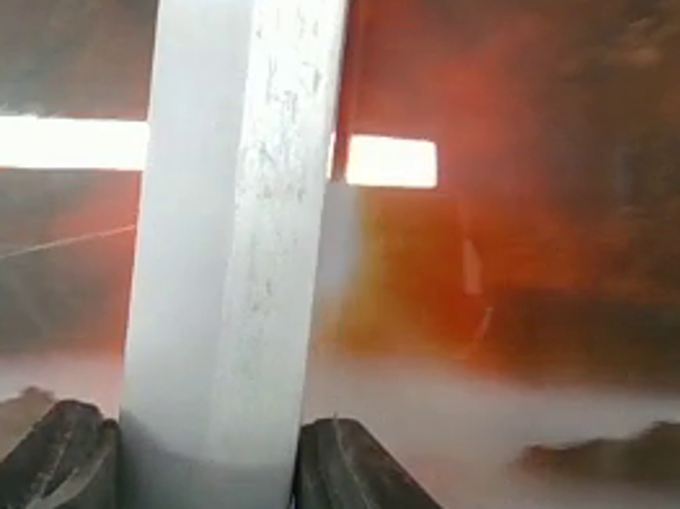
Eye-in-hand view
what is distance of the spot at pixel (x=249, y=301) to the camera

Depth: 133mm.

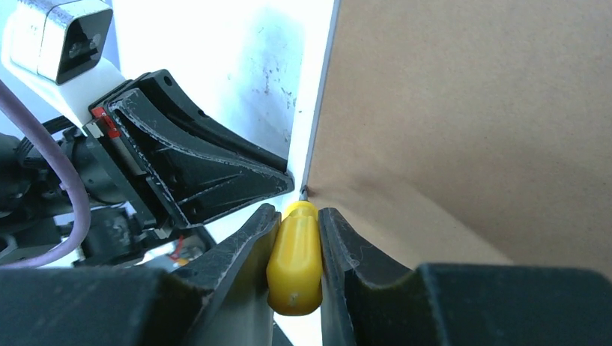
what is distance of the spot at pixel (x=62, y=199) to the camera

Depth: 231mm.

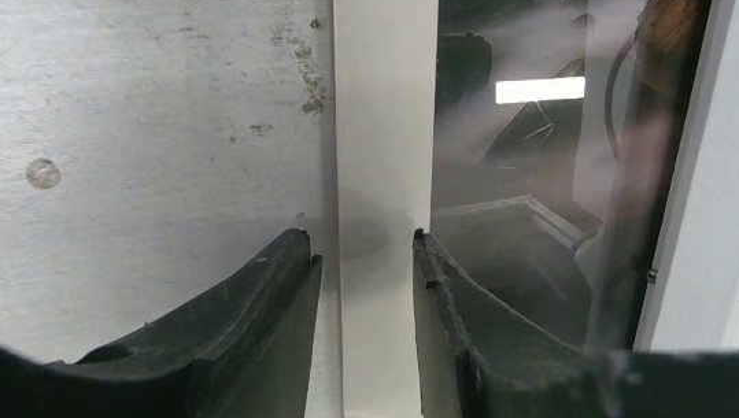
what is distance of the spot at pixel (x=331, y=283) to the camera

Depth: 164mm.

